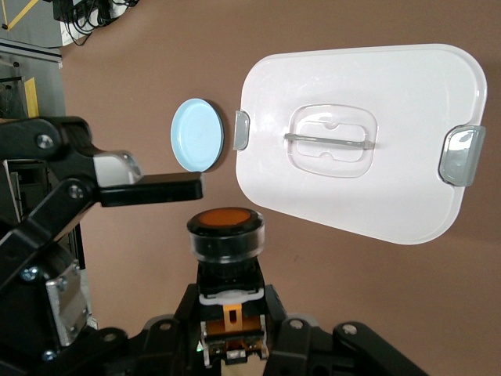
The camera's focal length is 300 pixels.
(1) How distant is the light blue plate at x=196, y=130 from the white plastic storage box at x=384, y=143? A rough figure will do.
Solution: 51 centimeters
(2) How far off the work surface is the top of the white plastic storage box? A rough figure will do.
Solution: 16 centimeters
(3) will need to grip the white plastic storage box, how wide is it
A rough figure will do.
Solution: 33 centimeters
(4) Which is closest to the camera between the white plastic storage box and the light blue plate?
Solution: the white plastic storage box
